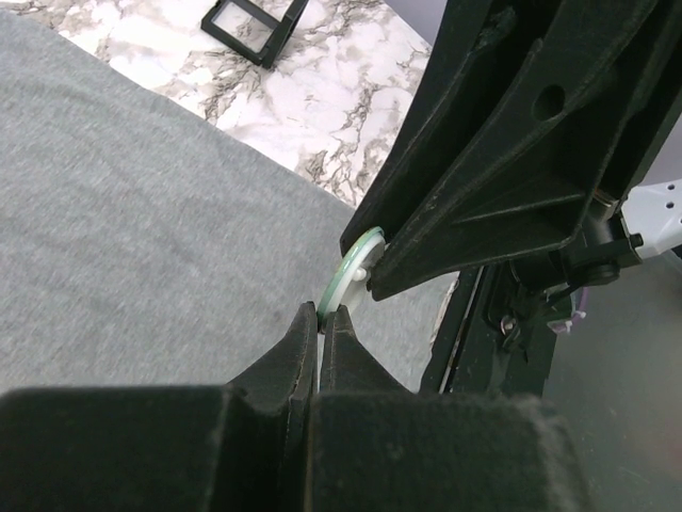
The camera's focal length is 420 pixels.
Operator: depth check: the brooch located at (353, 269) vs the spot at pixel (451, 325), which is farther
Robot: the spot at pixel (451, 325)
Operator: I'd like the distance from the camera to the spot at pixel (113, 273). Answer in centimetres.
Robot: 31.2 centimetres
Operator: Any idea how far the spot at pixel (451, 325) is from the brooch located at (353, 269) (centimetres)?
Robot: 35.1 centimetres
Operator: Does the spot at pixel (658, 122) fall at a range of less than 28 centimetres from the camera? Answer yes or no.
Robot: yes
